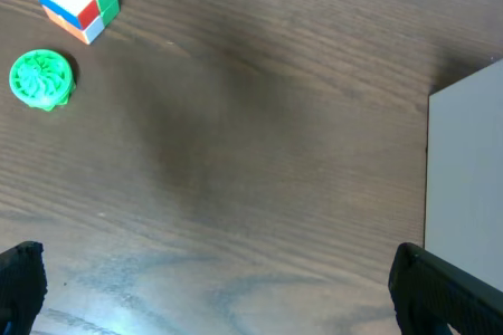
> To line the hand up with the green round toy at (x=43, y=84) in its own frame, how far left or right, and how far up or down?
14.7 cm left, 2.7 cm down.
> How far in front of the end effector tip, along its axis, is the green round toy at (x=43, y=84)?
~23.0 cm.
